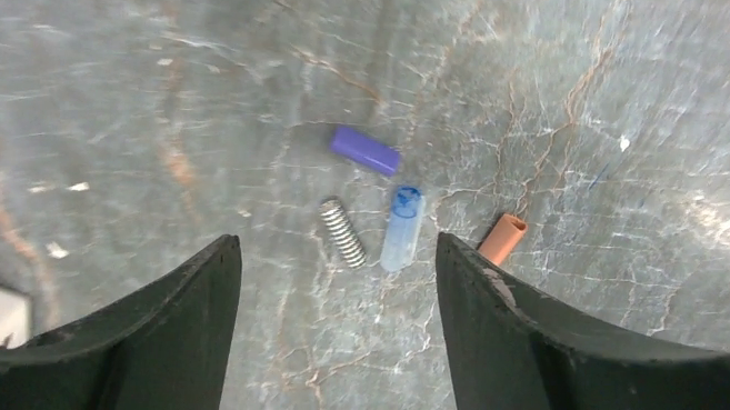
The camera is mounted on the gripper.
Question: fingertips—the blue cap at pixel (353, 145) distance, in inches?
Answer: 2.7 inches

